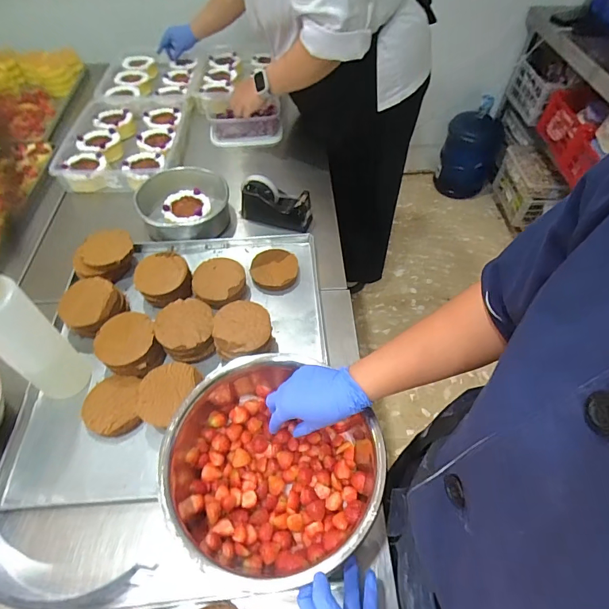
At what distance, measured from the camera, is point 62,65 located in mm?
1263

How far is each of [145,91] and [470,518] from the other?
1.389 m

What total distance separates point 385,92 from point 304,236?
1.359ft

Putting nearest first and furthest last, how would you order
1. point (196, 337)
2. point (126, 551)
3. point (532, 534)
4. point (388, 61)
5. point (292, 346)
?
point (532, 534) < point (126, 551) < point (196, 337) < point (292, 346) < point (388, 61)

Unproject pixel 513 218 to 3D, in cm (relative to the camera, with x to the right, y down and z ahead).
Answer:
(89.8, -37.2, 168.3)

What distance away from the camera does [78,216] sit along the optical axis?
0.970 meters

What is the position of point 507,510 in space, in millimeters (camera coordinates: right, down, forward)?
(110, 112, 212)

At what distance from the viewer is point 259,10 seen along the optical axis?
863 millimetres

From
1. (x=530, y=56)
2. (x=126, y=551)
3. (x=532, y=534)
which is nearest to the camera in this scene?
(x=532, y=534)

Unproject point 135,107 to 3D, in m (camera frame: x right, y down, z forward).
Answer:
(-0.481, -0.560, 1.114)

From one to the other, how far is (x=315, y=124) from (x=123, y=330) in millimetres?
714

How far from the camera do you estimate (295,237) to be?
84.1 centimetres

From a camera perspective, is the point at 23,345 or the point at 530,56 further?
the point at 530,56

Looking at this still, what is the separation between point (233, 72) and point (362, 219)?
2.047ft

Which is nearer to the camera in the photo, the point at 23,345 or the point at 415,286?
the point at 23,345

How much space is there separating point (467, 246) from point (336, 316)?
4.343ft

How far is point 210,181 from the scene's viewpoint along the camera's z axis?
2.993 ft

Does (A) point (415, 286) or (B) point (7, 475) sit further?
(A) point (415, 286)

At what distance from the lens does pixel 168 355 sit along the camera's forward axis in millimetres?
694

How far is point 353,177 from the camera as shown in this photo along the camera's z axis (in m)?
1.199

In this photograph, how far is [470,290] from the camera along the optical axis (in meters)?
0.441

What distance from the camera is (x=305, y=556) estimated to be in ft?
1.521

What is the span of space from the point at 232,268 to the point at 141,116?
66.6 cm
